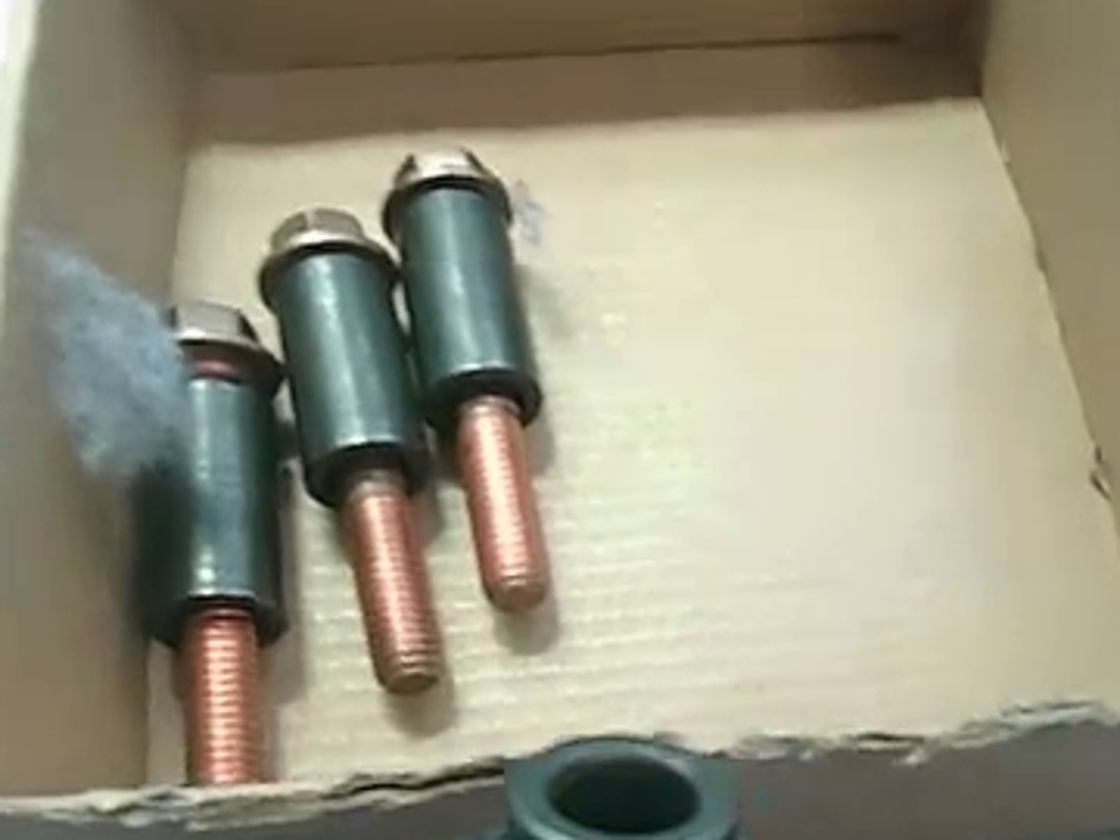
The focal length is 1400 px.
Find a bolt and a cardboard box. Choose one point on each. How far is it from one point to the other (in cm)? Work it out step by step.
Bolt: pixel (449, 206), depth ≈ 21.0 cm
Cardboard box: pixel (953, 508), depth ≈ 21.2 cm
Offset in the image plane ≈ 8.8 cm
Depth offset = 21.2 - 21.0 = 0.2 cm
Straight-line distance = √(offset in the image plane² + depth offset²) = √(8.8² + 0.2²) = 8.8 cm
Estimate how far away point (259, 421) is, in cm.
19.8
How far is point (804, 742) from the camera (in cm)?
14.2
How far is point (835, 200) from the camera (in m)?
0.239
